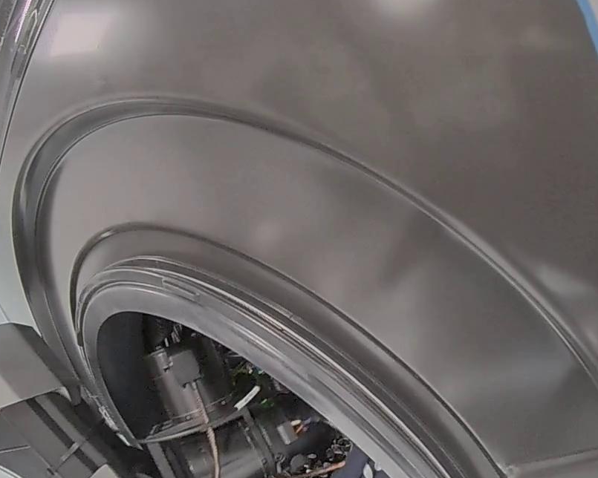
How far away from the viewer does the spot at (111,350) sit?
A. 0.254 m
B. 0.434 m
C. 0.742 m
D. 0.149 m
A

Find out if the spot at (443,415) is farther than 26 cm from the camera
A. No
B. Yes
A

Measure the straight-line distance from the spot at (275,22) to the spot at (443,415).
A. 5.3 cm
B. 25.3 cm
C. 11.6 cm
C

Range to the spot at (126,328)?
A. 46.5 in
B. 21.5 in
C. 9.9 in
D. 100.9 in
C

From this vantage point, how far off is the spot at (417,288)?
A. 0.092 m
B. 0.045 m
A

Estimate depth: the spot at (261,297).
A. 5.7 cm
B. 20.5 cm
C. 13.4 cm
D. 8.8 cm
C

